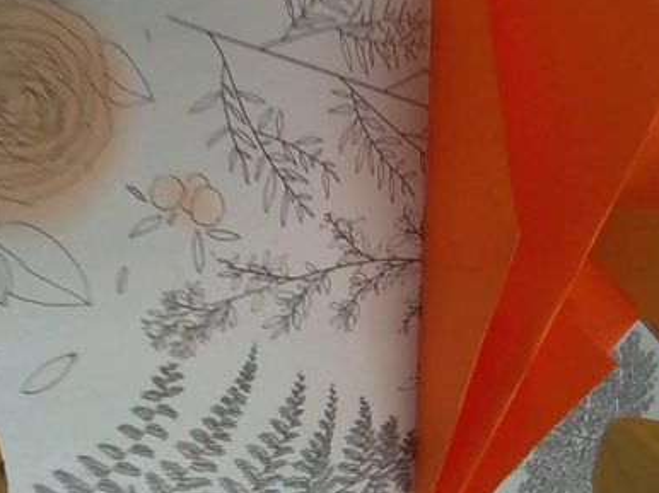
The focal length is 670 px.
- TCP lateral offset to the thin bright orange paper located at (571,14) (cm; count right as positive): +6
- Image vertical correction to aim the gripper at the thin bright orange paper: up
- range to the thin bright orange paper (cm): 15
